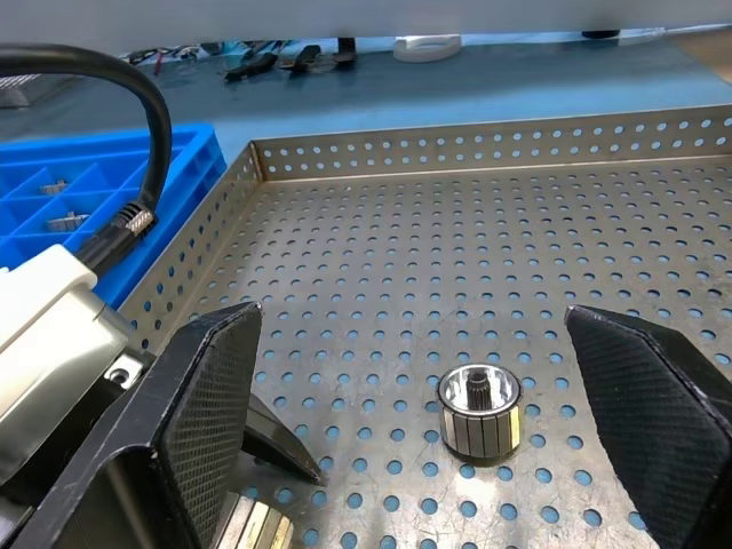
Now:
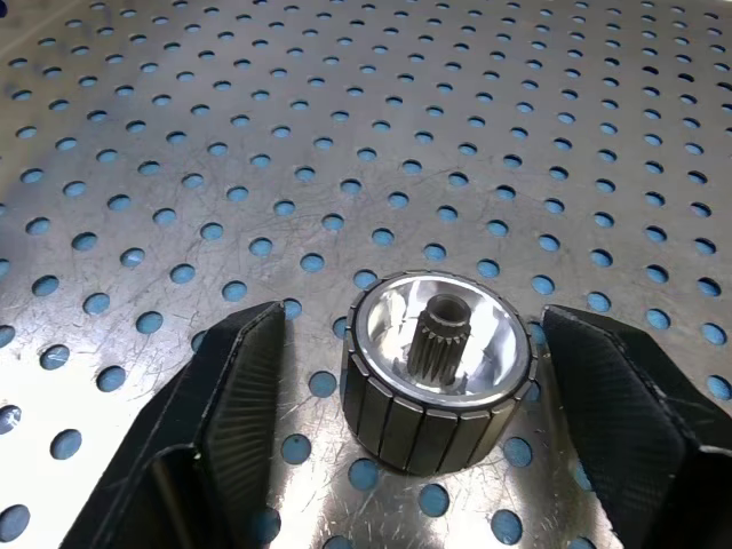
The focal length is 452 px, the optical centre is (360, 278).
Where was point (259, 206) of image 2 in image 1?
[362, 358]
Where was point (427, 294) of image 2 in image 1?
[466, 374]
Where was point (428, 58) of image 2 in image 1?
[420, 248]
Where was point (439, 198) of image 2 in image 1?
[455, 327]
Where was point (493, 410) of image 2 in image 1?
[509, 410]
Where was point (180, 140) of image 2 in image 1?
[303, 334]
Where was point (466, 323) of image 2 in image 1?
[486, 379]
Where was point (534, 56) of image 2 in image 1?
[480, 229]
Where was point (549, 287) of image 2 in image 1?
[528, 357]
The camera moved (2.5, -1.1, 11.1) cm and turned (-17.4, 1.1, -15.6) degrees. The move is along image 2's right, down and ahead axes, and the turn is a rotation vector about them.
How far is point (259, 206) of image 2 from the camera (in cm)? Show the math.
Match in image 1: (362, 358)
Lens distortion: small
With the camera's turn undone = (362, 358) rotated by (17.4, -1.1, 15.6) degrees = (351, 218)
Disparity in x = 351 − 259 = 92 px
Pixels from centre = 351 − 360 = -9 px
Depth = (focal length × move right − pixels from centre × move ahead) / disparity = (452 × 2.5 − (-9) × 11.1) / 92 = (1130 − (-99.9)) / 92 = 1229.9 / 92 = 13.4 cm
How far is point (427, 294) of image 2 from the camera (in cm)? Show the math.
Match in image 1: (466, 374)
Lens distortion: small
With the camera's turn undone = (466, 374) rotated by (17.4, -1.1, 15.6) degrees = (444, 260)
Disparity in y = 260 − 294 = -34 px
Pixels from centre = 260 − 278 = -18 px
Depth = (focal length × move down − pixels from centre × move ahead) / disparity = (452 × (-1.1) − (-18) × 11.1) / (-34) = (-497.2 − (-199.8)) / (-34) = -297.4 / (-34) = 8.7 cm
